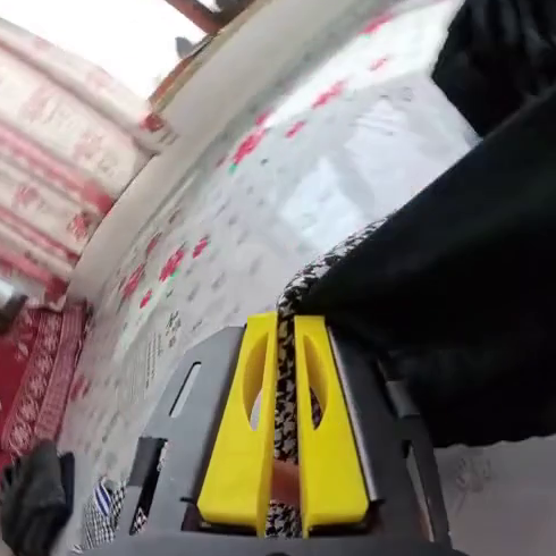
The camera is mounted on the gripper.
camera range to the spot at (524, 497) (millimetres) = 172
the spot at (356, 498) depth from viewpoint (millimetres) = 56
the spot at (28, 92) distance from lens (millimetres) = 1152
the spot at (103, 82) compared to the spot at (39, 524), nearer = spot at (39, 524)
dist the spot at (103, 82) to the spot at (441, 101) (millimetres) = 1508
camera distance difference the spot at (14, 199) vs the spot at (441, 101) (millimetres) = 798
